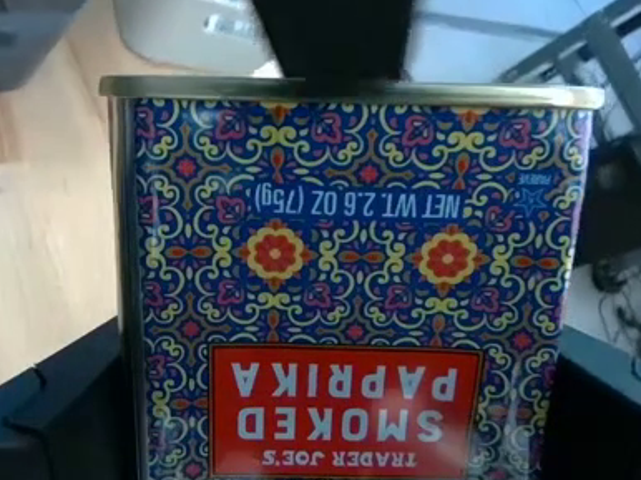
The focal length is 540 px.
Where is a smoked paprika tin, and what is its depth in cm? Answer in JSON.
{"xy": [347, 216], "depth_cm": 6.4}
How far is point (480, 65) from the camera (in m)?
2.83
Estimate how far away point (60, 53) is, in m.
0.36
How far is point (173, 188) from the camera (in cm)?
6.4
